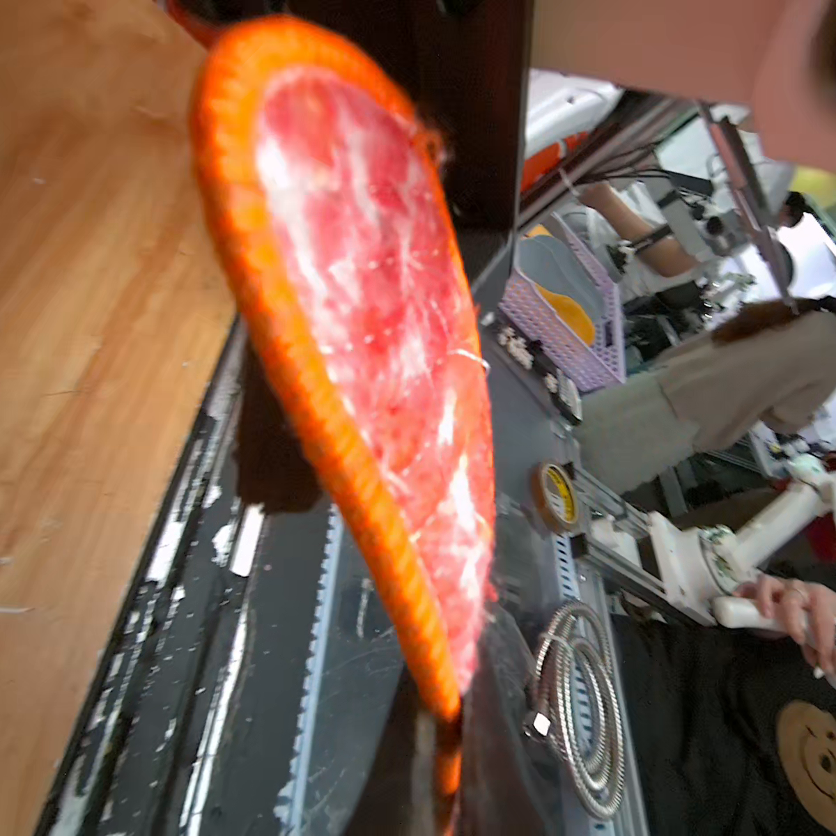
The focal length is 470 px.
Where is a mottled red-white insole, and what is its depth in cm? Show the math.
Location: (352, 196)
Edges: (313, 69), (483, 622)
Span in pixels = √((483 − 313)² + (622 − 69)²) = 579 px
Physical span ≈ 9.0 cm
Depth = focal length × physical span ÷ span in pixels = 470 × 9.0 ÷ 579 = 7.3 cm
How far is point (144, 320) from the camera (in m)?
0.336
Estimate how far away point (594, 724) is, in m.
0.516
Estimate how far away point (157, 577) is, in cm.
27.8
